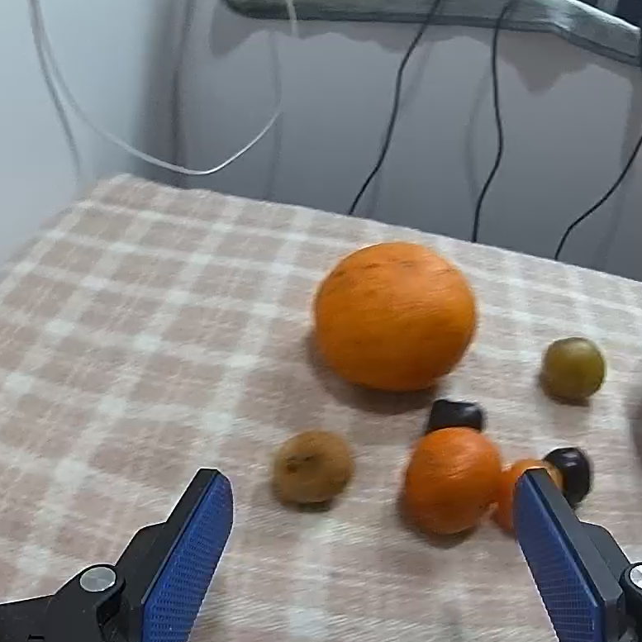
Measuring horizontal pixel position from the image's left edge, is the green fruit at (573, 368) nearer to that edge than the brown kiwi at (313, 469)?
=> no
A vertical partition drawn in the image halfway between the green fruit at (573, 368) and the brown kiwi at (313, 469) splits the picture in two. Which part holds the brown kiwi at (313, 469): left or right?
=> left
